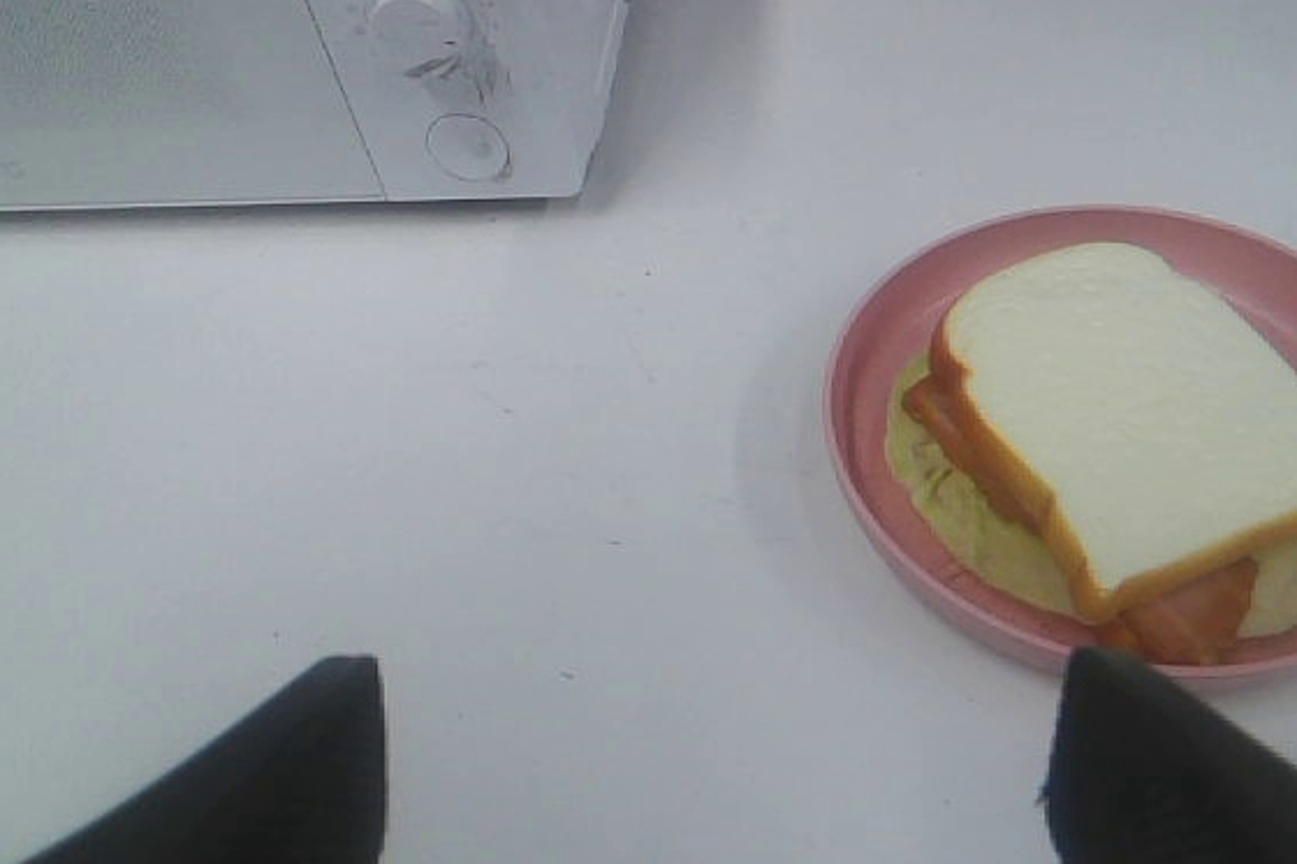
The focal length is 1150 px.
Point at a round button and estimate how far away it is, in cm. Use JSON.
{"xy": [464, 142], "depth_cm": 50.8}
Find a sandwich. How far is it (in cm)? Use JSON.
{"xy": [1105, 443], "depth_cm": 37.0}
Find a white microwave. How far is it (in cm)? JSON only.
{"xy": [170, 63], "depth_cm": 48.6}
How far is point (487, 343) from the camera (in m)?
0.497
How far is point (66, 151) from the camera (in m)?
0.528
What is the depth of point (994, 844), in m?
0.346
